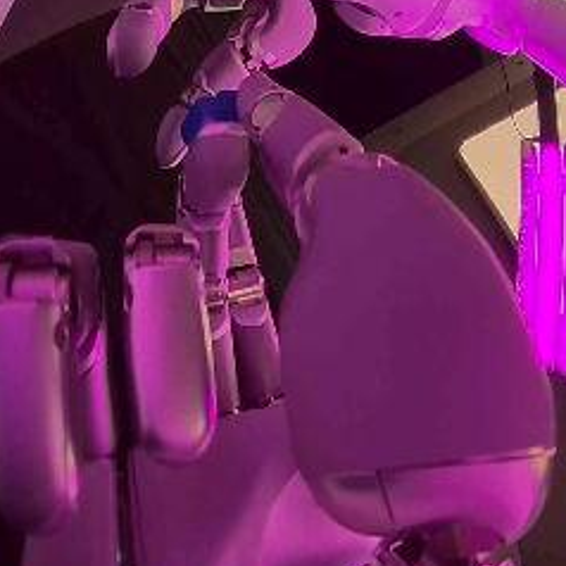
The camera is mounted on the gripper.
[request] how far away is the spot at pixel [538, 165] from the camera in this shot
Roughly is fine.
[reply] 0.49 m
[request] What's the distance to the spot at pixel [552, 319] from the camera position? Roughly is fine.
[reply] 0.45 m
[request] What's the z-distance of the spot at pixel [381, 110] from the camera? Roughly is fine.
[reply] 2.93 m
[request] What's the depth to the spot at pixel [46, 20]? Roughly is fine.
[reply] 0.27 m
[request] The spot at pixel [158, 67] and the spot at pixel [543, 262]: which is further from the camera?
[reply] the spot at pixel [158, 67]
